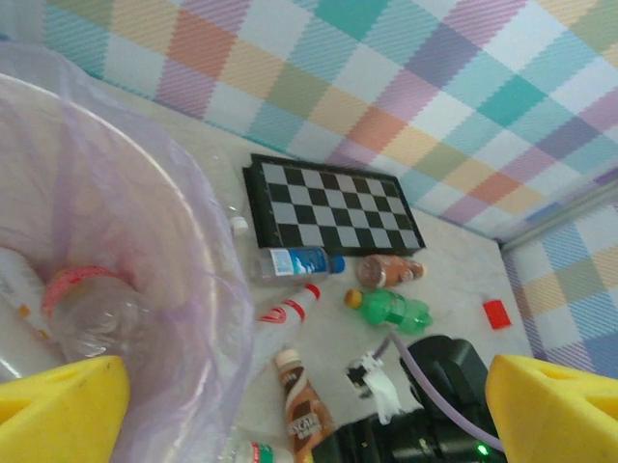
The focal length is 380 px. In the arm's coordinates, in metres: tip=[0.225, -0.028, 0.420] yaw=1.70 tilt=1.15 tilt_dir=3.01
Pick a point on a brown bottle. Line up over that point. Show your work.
Brown bottle: at (310, 423)
Where the gripper would land: (182, 436)
Error right in the picture ≈ 0.209 m
Error up in the picture ≈ 0.056 m
Picture right, in the arm's axes = (cos(yaw), sin(yaw)) = (cos(1.70), sin(1.70)) = (-0.129, 0.992)
Picture up, in the arm's axes = (-sin(yaw), cos(yaw)) = (-0.992, -0.129)
Move = error right * picture right + error up * picture up = 0.209 * (-0.129, 0.992) + 0.056 * (-0.992, -0.129) = (-0.083, 0.200) m
Target = tip + move = (0.225, -0.028) + (-0.083, 0.200) = (0.142, 0.172) m
Length of the move = sqrt((-0.083)^2 + 0.200^2) = 0.217 m
Lined up before the move (within 0.02 m)? 0.217 >= 0.02, so no
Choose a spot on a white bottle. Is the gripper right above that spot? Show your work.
White bottle: at (277, 327)
Where the gripper would land: (182, 436)
Error right in the picture ≈ 0.159 m
Error up in the picture ≈ 0.167 m
Picture right, in the arm's axes = (cos(yaw), sin(yaw)) = (cos(1.70), sin(1.70)) = (-0.129, 0.992)
Picture up, in the arm's axes = (-sin(yaw), cos(yaw)) = (-0.992, -0.129)
Move = error right * picture right + error up * picture up = 0.159 * (-0.129, 0.992) + 0.167 * (-0.992, -0.129) = (-0.186, 0.136) m
Target = tip + move = (0.225, -0.028) + (-0.186, 0.136) = (0.039, 0.108) m
Length of the move = sqrt((-0.186)^2 + 0.136^2) = 0.230 m
Lined up (within 0.02 m)? 0.230 >= 0.02, so no
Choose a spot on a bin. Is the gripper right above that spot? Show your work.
Bin: at (99, 188)
Where the gripper would land: (182, 436)
Error right in the picture ≈ -0.074 m
Error up in the picture ≈ 0.150 m
Picture right, in the arm's axes = (cos(yaw), sin(yaw)) = (cos(1.70), sin(1.70)) = (-0.129, 0.992)
Picture up, in the arm's axes = (-sin(yaw), cos(yaw)) = (-0.992, -0.129)
Move = error right * picture right + error up * picture up = -0.074 * (-0.129, 0.992) + 0.150 * (-0.992, -0.129) = (-0.139, -0.093) m
Target = tip + move = (0.225, -0.028) + (-0.139, -0.093) = (0.086, -0.121) m
Length of the move = sqrt((-0.139)^2 + (-0.093)^2) = 0.167 m
Lined up (within 0.02 m)? 0.167 >= 0.02, so no
